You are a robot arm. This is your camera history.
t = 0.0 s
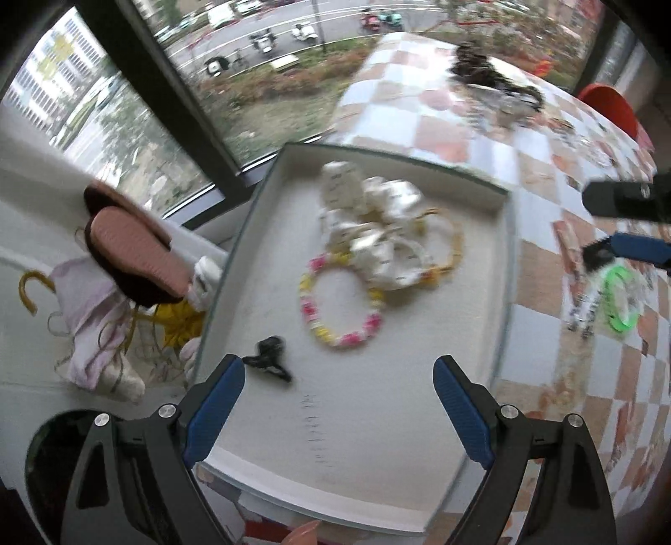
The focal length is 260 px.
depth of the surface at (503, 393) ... 17.3 centimeters
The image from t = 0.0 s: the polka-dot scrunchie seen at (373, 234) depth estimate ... 17.8 centimeters
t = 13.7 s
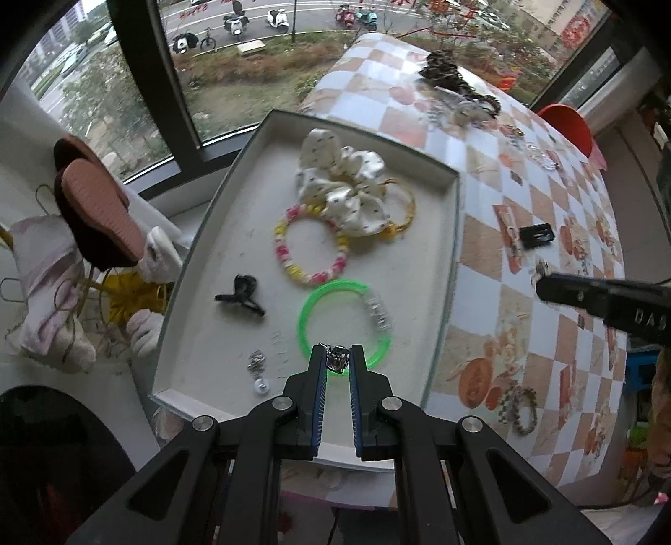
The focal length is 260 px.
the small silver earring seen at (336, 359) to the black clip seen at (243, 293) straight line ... 10.1 centimeters
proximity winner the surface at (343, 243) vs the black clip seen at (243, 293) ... The black clip seen at (243, 293)
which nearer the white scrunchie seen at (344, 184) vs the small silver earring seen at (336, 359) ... The small silver earring
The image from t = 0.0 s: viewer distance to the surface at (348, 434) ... 17.7 centimeters
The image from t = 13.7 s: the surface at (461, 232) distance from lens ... 26.1 centimeters
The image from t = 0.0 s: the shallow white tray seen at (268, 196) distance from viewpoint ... 21.5 centimeters
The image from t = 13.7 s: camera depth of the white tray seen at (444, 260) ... 22.8 centimeters
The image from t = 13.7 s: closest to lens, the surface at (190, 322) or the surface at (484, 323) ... The surface at (190, 322)
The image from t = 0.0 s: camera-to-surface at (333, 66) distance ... 151.3 centimeters
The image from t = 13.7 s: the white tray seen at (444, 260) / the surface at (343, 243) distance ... 9.6 centimeters
